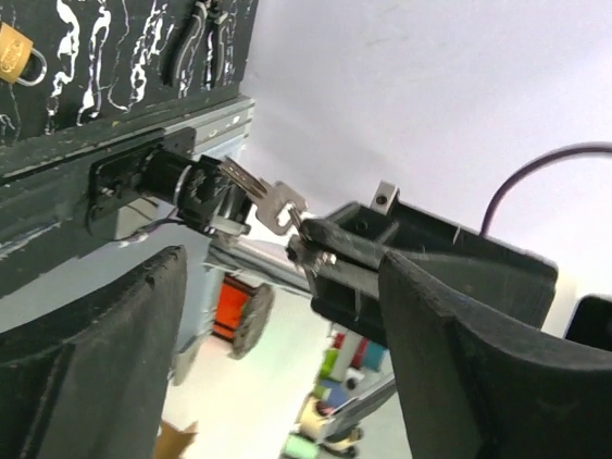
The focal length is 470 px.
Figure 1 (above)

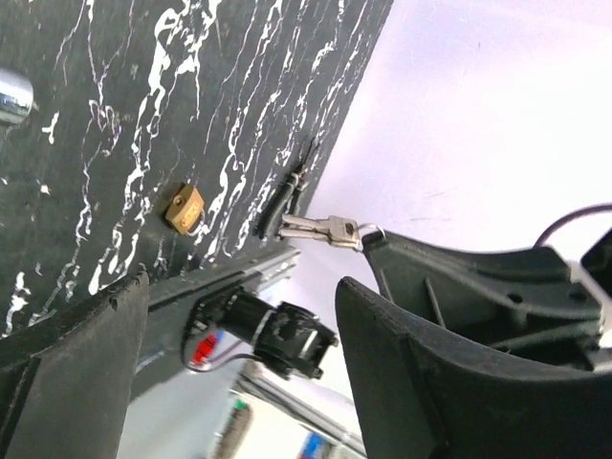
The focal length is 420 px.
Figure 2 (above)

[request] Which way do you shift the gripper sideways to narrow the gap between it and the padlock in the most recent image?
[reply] left
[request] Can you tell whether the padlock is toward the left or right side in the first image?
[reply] left
